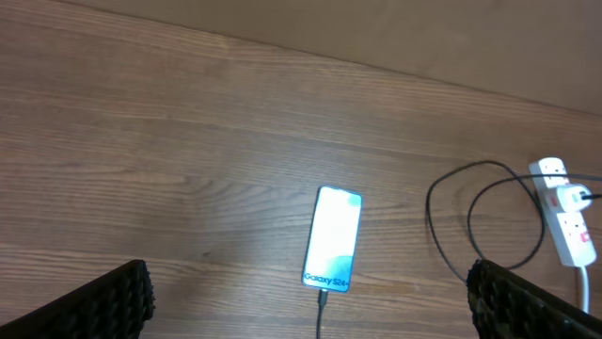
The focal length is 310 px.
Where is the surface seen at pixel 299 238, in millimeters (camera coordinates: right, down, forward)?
(-4, 108, 483)

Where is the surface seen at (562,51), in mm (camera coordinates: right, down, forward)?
(437, -200, 509)

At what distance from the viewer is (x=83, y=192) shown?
430 millimetres

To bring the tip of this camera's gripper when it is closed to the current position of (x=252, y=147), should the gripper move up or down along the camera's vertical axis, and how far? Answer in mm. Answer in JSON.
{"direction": "up", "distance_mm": 71}

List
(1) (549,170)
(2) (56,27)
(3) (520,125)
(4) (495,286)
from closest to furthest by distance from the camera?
(4) (495,286)
(2) (56,27)
(1) (549,170)
(3) (520,125)

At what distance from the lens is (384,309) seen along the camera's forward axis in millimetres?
489

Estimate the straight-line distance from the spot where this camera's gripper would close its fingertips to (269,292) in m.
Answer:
0.394

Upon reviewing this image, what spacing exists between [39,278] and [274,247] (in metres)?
0.313

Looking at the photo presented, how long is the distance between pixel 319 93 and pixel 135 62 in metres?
0.305

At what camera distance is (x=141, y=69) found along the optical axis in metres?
0.485

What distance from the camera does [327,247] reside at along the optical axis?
1.584ft

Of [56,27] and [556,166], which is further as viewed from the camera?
[556,166]

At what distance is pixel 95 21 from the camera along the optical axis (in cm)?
48.5

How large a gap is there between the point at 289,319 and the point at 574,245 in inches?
21.53

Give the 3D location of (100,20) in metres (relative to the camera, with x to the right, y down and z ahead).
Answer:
(-0.325, -0.241, 0.488)

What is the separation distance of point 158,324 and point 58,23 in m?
0.480

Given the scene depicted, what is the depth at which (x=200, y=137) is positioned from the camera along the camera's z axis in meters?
0.483

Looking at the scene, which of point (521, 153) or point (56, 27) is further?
point (521, 153)

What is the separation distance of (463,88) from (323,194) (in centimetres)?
38.1

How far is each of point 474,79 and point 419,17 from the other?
0.717ft

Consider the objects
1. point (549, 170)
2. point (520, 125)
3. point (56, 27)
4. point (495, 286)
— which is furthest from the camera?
point (520, 125)

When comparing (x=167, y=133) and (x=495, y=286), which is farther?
(x=167, y=133)

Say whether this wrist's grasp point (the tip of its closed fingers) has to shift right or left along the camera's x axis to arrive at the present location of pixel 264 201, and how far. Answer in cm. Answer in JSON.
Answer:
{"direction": "left", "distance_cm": 5.8}

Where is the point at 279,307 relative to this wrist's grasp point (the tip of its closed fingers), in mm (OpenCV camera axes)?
(-32, 171, 360)

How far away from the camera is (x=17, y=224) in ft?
1.330

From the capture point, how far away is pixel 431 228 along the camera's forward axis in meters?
0.538

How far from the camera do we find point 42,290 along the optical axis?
0.397 m
